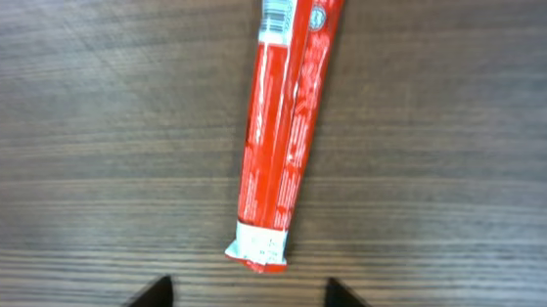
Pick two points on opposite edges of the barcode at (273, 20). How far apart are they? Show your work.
True size ≈ 1.2 cm
Endpoints: (262, 19), (292, 23)
Size in pixels = √((292 - 262)² + (23 - 19)²) = 30 px
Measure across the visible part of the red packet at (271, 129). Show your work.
True size ≈ 2.9 cm
Endpoints: (248, 125), (311, 138)
Size in pixels = √((311 - 248)² + (138 - 125)²) = 64 px
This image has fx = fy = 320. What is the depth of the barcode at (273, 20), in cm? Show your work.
Distance from the camera = focal length × true size / size in pixels = 320 × 1.2 / 30 = 12.8 cm
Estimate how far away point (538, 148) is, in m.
0.138
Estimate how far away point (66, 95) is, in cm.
15.9
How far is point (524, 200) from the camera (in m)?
0.147
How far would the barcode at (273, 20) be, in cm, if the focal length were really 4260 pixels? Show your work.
Distance from the camera = focal length × true size / size in pixels = 4260 × 1.2 / 30 = 170.4 cm
